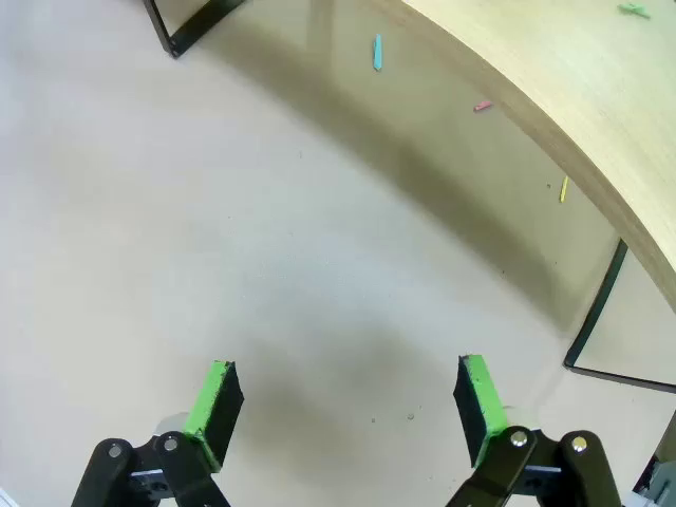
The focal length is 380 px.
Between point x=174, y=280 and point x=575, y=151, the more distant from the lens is point x=174, y=280.
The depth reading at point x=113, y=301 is 22.5 centimetres.
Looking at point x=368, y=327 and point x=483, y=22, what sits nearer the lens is point x=483, y=22.
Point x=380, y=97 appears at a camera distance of 26.1 centimetres.
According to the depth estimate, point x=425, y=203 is 25.7 centimetres from the camera.
